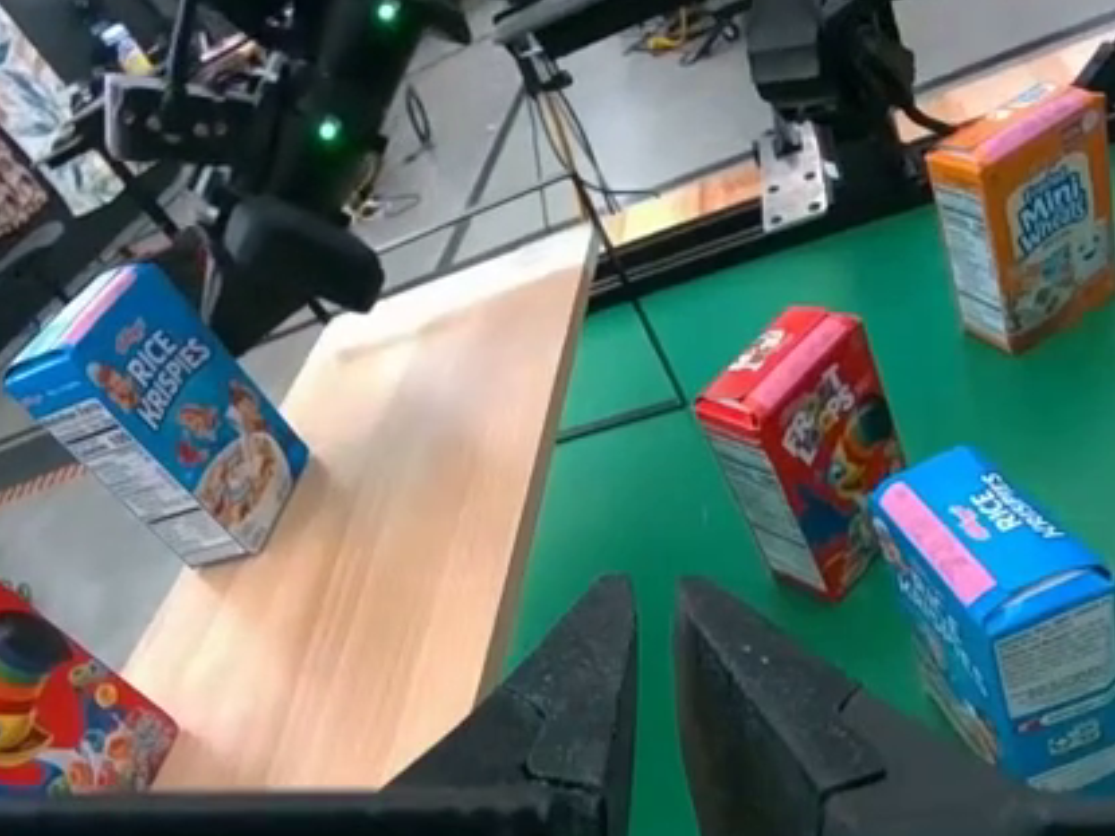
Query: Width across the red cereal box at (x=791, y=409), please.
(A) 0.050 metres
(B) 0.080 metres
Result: (B) 0.080 metres
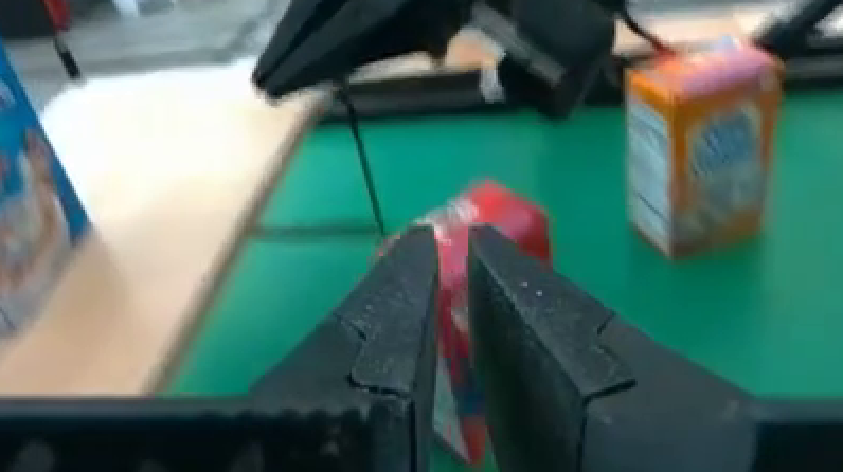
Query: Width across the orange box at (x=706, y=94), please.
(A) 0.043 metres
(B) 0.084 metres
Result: (B) 0.084 metres
